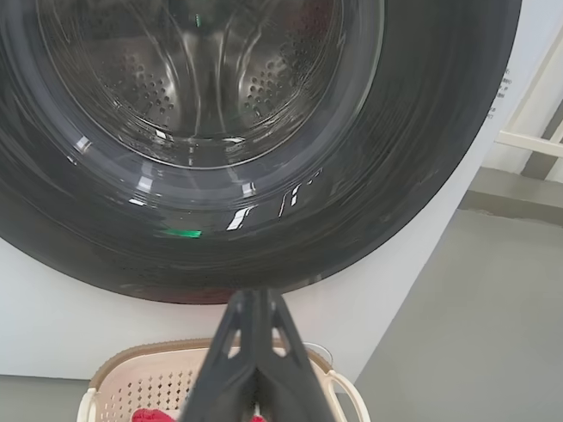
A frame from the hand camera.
**Give me the depth of point (x=161, y=399).**
19.1 inches

**Say the depth of point (x=73, y=385).**
20.2 inches

**If I'm looking through this camera, how far away is point (x=300, y=143)?**
16.9 inches

**quick check: point (x=364, y=29) or point (x=251, y=136) closer to cam?**
Point (x=364, y=29)

**Guess how far point (x=138, y=287) is from the lens.**
16.6 inches

**What's the depth to point (x=336, y=251)?**
17.2 inches

